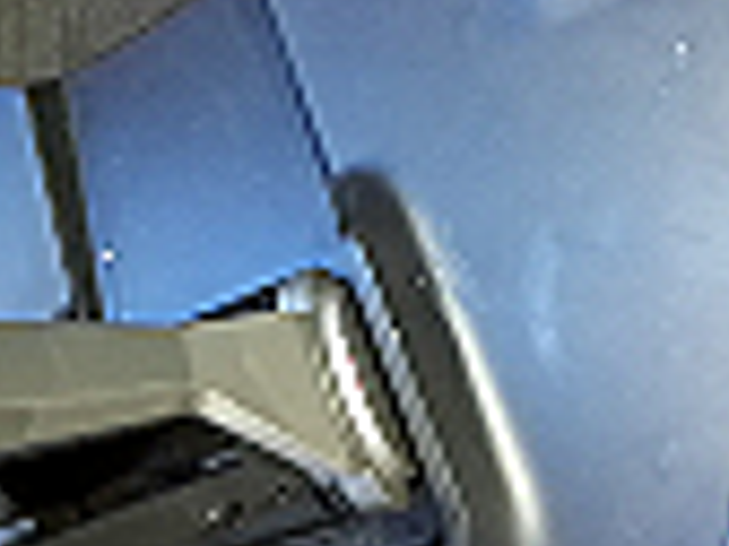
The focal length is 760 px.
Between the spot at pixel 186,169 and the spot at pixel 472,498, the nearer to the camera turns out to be the spot at pixel 472,498.
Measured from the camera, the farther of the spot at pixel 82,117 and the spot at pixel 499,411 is the spot at pixel 82,117.
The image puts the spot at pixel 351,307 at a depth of 38.5 cm.
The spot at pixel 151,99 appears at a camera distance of 54.1 cm.
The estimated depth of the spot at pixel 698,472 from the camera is 36.9 cm.
